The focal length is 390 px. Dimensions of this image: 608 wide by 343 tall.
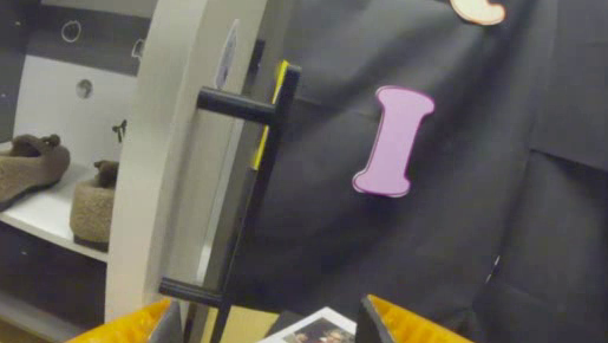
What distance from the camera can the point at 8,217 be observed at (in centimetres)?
37.1

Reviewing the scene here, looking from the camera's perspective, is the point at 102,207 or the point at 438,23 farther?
the point at 438,23

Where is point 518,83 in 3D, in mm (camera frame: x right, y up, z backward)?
(554, 246, -826)

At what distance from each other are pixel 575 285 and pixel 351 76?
2.684ft

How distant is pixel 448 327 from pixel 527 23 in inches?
40.61

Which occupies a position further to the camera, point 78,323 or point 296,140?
point 296,140

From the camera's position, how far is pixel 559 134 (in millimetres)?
784

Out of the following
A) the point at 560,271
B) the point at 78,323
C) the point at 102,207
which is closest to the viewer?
the point at 102,207

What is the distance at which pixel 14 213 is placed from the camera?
1.250ft

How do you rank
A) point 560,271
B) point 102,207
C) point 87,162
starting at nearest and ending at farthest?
point 102,207
point 87,162
point 560,271

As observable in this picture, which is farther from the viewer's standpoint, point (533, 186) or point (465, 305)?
point (465, 305)

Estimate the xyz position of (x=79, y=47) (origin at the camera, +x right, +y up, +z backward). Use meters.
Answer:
(-0.425, 0.269, -0.592)

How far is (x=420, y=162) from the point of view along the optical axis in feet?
2.973

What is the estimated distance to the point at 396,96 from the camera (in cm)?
85.8

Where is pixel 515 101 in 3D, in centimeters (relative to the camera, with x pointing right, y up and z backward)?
(54.5, 19.6, -84.1)

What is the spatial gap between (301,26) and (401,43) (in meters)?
0.241

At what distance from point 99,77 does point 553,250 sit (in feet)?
3.682

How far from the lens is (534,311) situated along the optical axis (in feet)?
2.651

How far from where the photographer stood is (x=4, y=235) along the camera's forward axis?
57.2 cm

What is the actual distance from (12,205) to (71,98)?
1.034ft

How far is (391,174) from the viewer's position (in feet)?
2.997

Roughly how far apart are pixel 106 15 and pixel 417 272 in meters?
1.043

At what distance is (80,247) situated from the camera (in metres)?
0.382
